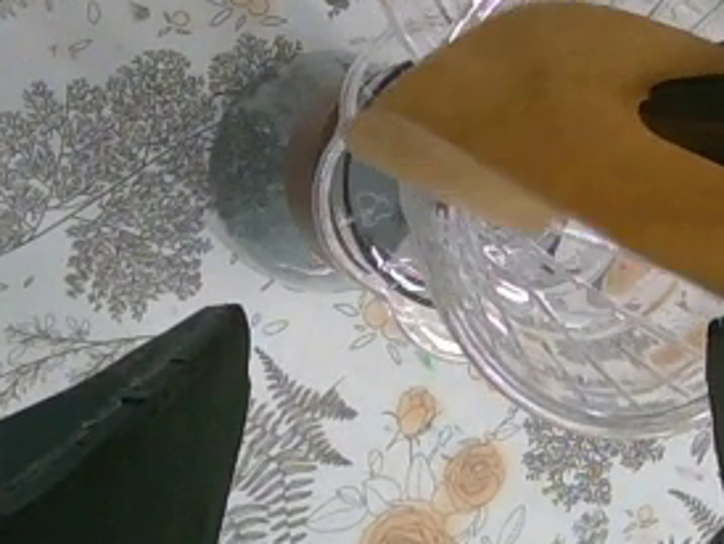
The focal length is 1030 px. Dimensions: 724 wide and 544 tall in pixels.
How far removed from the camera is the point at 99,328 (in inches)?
14.86

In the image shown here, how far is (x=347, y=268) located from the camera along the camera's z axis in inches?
10.62

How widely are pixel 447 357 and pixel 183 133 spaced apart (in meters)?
0.136

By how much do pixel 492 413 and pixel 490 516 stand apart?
0.044 meters

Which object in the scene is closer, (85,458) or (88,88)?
(85,458)

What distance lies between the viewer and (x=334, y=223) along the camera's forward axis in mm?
267

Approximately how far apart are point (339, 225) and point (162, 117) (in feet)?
0.443

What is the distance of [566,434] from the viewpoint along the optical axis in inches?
17.55

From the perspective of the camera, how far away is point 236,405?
145mm

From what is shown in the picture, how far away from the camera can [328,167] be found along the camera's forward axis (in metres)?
0.266

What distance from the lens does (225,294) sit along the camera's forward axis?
391 mm

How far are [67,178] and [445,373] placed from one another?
164 millimetres

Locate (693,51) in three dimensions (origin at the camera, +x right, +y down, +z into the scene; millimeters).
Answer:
(52, -35, 155)

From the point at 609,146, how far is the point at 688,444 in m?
0.332

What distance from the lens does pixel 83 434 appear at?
98 millimetres

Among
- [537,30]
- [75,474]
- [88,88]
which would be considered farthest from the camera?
[88,88]

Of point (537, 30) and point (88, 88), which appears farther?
point (88, 88)

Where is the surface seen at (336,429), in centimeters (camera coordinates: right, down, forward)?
(-0.9, 6.0, 41.1)

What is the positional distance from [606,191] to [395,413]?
10.05 inches

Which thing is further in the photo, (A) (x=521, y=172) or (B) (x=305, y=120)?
(B) (x=305, y=120)

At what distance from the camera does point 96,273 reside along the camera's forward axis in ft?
1.232

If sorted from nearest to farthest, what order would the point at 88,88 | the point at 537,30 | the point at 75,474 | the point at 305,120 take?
the point at 75,474 → the point at 537,30 → the point at 88,88 → the point at 305,120

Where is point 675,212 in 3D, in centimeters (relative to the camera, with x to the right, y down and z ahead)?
(5.5, -1.0, 17.6)
